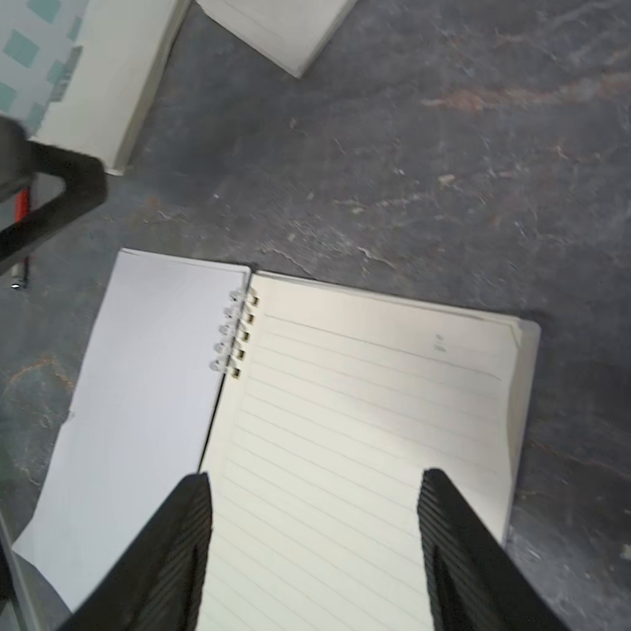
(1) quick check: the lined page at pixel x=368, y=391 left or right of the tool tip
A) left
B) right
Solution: B)
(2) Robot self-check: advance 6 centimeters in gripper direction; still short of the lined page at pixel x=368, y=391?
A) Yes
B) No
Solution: A)
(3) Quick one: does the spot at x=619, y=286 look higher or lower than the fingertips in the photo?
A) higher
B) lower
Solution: A)
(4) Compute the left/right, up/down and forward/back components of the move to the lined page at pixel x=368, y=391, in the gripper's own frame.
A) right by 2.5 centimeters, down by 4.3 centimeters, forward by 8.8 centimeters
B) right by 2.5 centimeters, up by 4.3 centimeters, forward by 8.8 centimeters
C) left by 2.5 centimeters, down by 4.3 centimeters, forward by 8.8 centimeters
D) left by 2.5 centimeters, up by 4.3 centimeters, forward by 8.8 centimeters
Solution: A)
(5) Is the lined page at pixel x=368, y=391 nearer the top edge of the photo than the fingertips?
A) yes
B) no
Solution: A)
